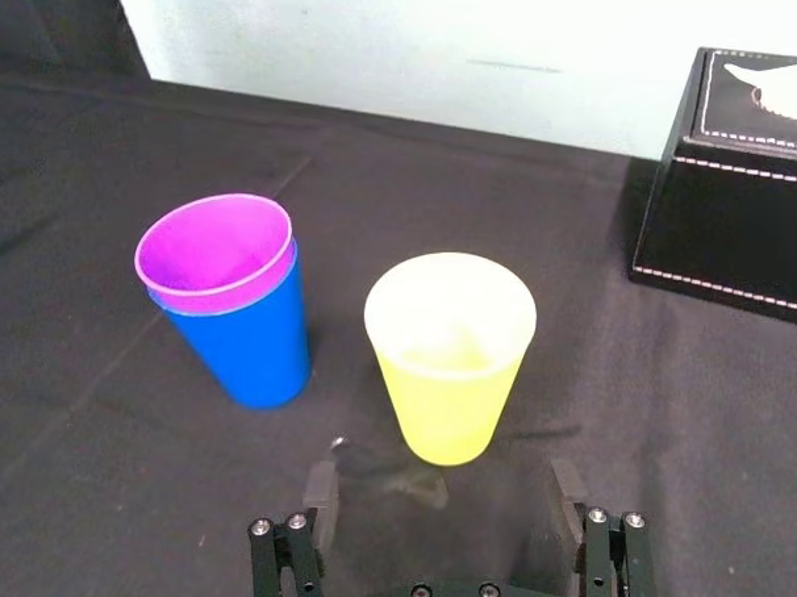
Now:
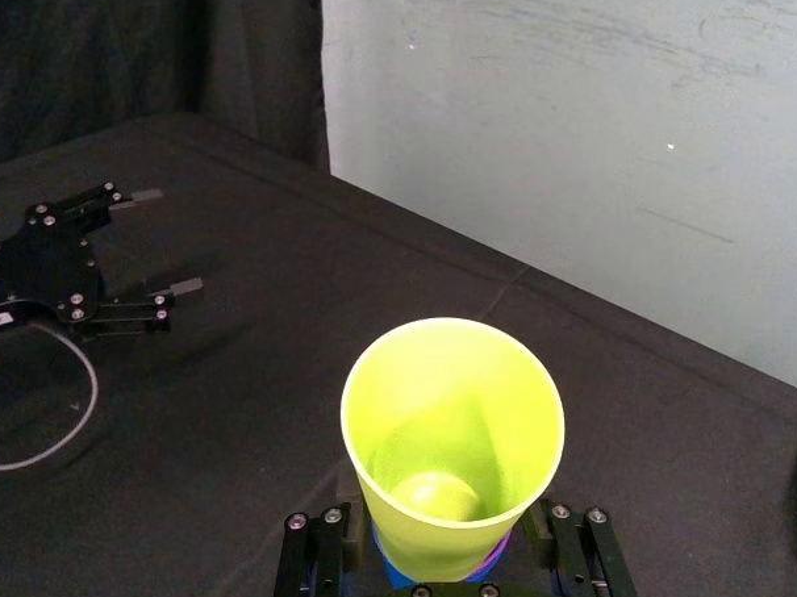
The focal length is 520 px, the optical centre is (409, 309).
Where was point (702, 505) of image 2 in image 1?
[535, 258]
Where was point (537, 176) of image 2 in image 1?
[369, 55]
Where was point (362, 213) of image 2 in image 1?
[174, 102]
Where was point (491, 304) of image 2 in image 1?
[317, 148]
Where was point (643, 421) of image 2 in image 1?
[475, 207]
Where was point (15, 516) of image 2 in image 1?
out of view
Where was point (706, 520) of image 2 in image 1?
[540, 268]
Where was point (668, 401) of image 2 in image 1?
[498, 187]
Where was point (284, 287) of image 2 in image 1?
[91, 178]
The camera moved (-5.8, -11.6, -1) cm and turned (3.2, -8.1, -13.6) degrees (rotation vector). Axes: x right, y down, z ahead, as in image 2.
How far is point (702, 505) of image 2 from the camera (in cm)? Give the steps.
In image 1: (535, 258)
Lens distortion: small
Corrected for the turn = (535, 258) rotated by (-3.2, 8.1, 13.6) degrees = (621, 327)
Disparity in y = 327 - 505 = -178 px
Pixels from centre = 327 - 309 = 18 px
Depth = (focal length * move down - pixels from centre * move ahead) / disparity = (520 * (-11.6) - 18 * (-1)) / (-178) = (-6032 - (-18)) / (-178) = -6014 / (-178) = 33.8 cm
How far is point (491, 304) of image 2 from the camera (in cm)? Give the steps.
In image 1: (317, 148)
Lens distortion: small
Corrected for the turn = (317, 148) rotated by (-3.2, 8.1, 13.6) degrees = (427, 172)
Disparity in y = 172 - 304 = -132 px
Pixels from centre = 172 - 309 = -137 px
Depth = (focal length * move down - pixels from centre * move ahead) / disparity = (520 * (-11.6) - (-137) * (-1)) / (-132) = (-6032 - 137) / (-132) = -6169 / (-132) = 46.7 cm
